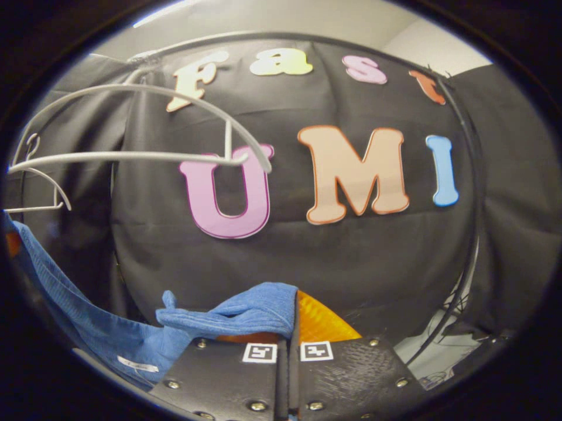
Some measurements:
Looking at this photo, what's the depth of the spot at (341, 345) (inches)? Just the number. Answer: 2.3
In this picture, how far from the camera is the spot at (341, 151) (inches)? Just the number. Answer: 18.6
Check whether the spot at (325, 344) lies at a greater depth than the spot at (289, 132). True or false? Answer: False
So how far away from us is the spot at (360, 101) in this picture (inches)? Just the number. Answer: 19.4
